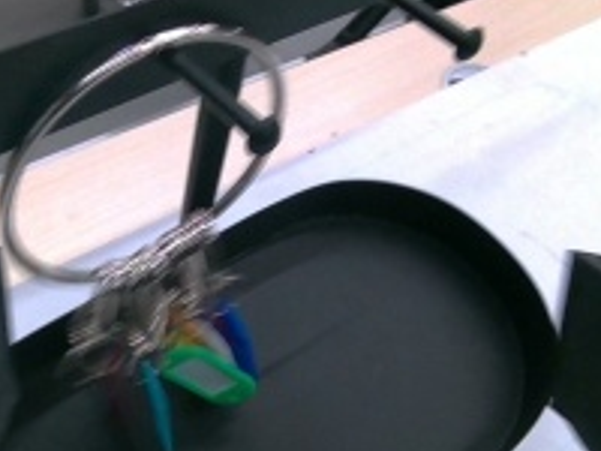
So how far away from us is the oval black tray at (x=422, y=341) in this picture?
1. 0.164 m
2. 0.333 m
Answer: 2. 0.333 m
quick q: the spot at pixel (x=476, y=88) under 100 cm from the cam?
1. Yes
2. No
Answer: 1. Yes
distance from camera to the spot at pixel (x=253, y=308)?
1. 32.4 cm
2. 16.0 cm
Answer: 1. 32.4 cm
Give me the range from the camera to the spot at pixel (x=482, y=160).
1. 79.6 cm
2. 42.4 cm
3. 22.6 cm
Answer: 2. 42.4 cm
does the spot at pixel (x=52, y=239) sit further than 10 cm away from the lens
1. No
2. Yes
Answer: 2. Yes
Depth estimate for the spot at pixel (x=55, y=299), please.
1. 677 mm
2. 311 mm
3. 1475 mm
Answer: 2. 311 mm
